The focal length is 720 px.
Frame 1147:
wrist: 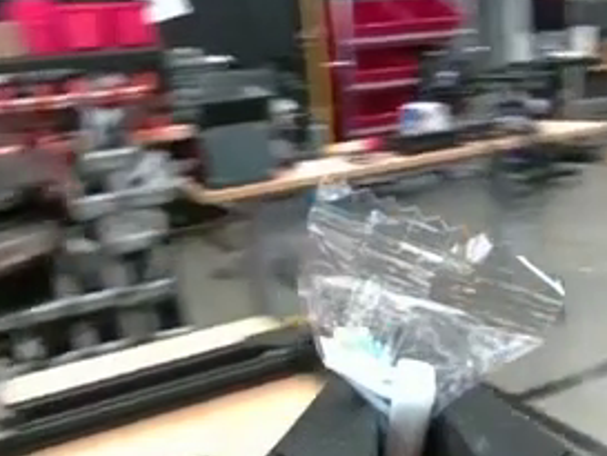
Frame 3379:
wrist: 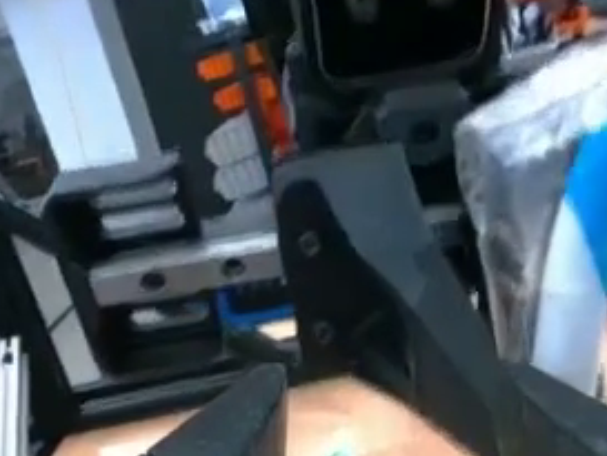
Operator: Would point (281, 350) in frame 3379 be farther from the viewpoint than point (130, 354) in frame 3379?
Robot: Yes.
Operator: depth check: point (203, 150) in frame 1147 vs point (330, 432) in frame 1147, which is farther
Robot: Point (203, 150) in frame 1147.
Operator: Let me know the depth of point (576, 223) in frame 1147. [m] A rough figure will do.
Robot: Roughly 4.1 meters.
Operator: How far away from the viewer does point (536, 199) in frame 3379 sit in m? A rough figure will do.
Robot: Roughly 0.1 meters.
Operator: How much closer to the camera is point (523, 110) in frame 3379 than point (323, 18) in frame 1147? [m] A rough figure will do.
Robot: 4.9 meters.
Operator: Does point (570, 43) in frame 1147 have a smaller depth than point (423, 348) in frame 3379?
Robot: No.
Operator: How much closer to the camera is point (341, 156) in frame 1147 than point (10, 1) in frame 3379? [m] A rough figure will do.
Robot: 2.5 meters.
